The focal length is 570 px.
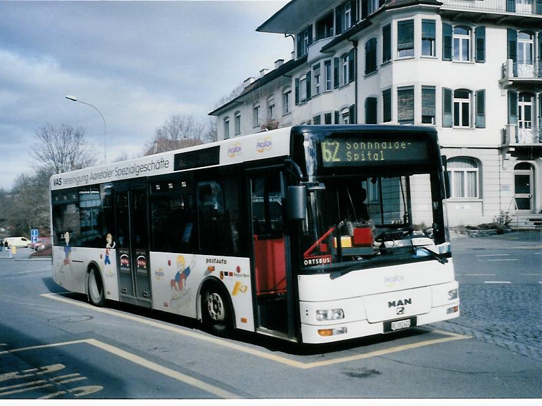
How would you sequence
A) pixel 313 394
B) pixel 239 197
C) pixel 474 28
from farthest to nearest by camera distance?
pixel 474 28, pixel 239 197, pixel 313 394

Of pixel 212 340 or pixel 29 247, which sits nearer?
pixel 212 340

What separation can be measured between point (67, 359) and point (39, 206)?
617 centimetres

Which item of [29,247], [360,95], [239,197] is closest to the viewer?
[239,197]

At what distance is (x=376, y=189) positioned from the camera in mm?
6931

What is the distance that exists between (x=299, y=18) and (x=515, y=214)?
453 cm

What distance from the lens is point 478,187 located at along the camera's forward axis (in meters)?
9.28

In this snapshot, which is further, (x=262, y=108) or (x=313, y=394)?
(x=262, y=108)

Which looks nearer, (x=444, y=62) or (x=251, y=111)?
(x=444, y=62)

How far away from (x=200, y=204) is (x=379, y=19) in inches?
199

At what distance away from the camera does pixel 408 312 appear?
6.82 meters

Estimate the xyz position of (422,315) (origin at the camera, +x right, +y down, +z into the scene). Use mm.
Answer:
(1837, 1371, 6929)

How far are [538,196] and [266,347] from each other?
441cm

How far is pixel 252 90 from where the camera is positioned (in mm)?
12042

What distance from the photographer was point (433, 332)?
798 centimetres

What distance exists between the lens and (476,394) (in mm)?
5596

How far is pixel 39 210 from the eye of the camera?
507 inches

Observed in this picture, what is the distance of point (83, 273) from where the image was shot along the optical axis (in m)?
12.1

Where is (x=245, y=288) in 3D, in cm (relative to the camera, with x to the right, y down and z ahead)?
(-33, 112, 745)

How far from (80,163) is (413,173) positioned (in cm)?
769

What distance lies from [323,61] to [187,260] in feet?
16.8

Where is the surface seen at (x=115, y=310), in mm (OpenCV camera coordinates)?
(-3112, 2166, 11312)

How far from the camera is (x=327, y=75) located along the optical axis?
11531 millimetres
